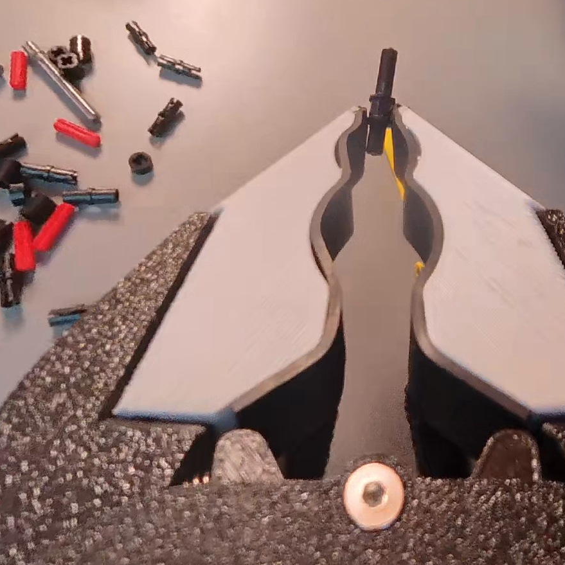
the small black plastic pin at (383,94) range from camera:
0.131 m.
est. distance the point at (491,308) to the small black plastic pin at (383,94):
0.078 m.
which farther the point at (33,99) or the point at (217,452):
The point at (33,99).
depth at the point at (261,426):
0.073 m.
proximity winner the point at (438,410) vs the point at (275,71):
The point at (438,410).
